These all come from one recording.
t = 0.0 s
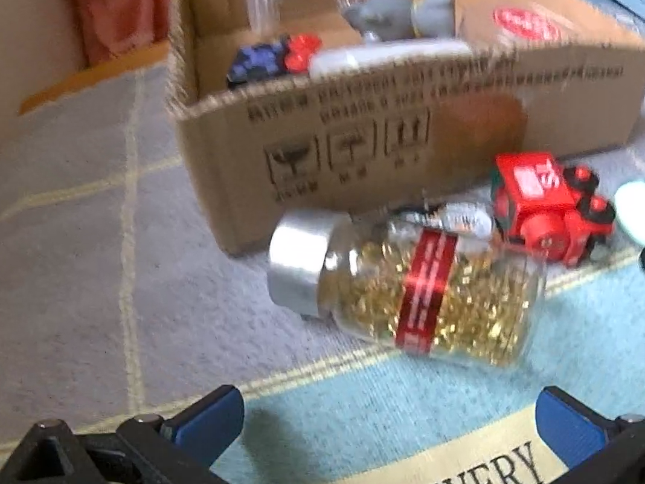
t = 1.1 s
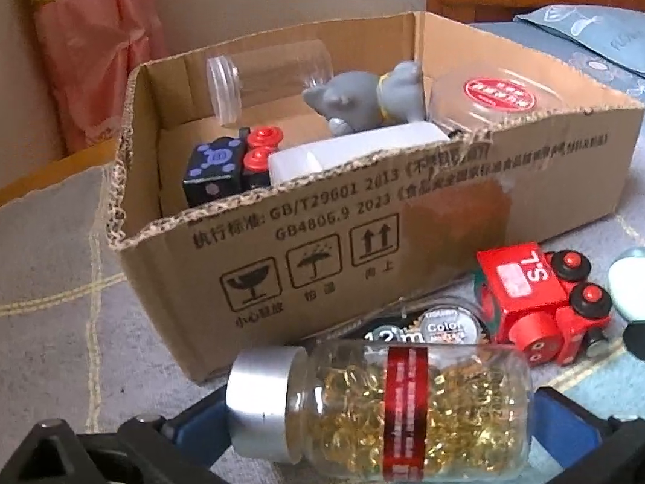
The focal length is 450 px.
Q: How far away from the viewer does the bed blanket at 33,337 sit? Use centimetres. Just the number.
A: 18.1
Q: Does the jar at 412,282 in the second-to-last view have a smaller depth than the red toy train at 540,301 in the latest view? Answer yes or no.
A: Yes.
